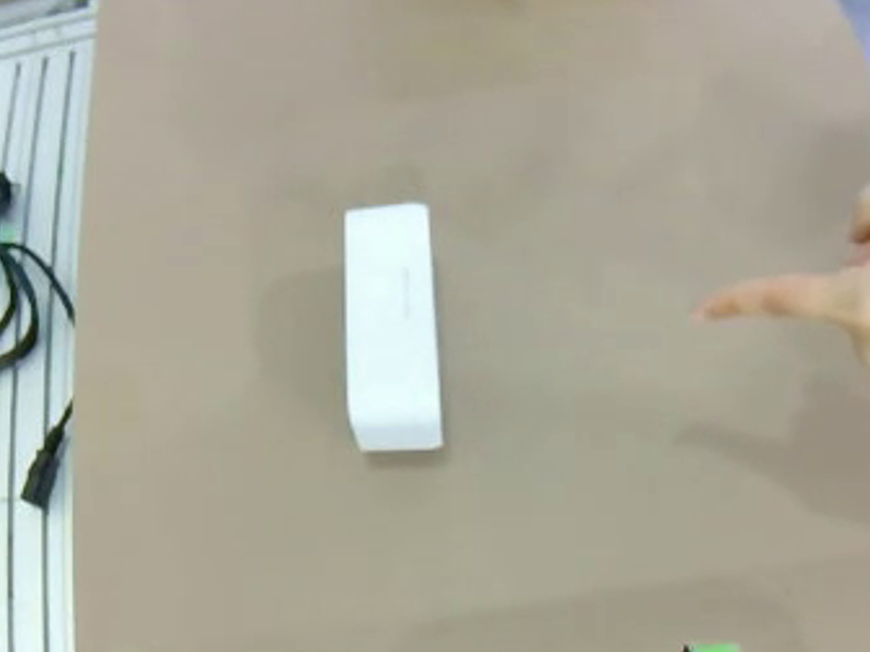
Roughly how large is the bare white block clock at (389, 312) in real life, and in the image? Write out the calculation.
True size ≈ 14.0 cm
Edge pixels: (383, 205), (397, 451)
Size in the image = √((397 - 383)² + (451 - 205)²) = 246 px
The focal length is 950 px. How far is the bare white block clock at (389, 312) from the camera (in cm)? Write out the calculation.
Distance = focal length · true size / size in the image = 950 · 14.0 / 246 = 54.1 cm
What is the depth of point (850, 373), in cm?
55.1
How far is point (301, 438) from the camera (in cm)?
56.1
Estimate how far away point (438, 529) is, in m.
0.536
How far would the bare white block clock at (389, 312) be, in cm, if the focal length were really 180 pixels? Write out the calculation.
Distance = focal length · true size / size in the image = 180 · 14.0 / 246 = 10.2 cm
